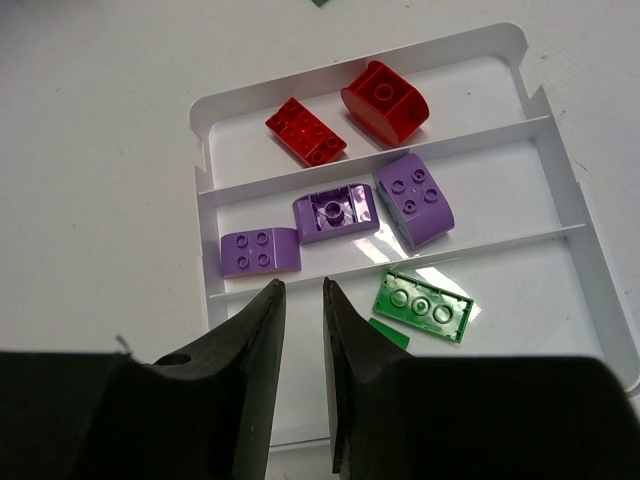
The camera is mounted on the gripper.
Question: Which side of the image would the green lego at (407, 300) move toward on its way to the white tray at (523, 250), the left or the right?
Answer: right

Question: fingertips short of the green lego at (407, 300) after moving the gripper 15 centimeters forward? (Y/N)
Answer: N

